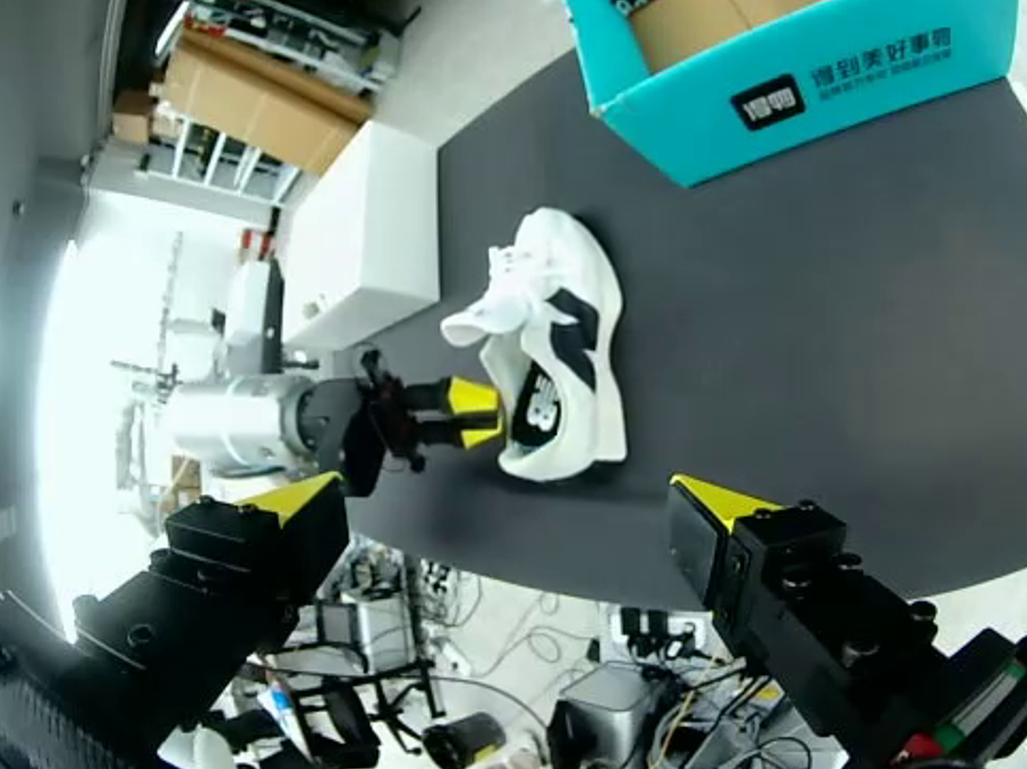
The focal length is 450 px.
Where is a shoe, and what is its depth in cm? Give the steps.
Location: (545, 313)
Endpoints: (505, 249), (597, 459)
Size in the image = √((597 - 505)² + (459 - 249)²) = 229 px
Physical size ≈ 23.0 cm
Depth = focal length × physical size / size in the image = 450 × 23.0 / 229 = 45.2 cm
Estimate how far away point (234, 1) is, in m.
2.199
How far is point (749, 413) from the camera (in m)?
0.342
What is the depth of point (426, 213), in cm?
71.6
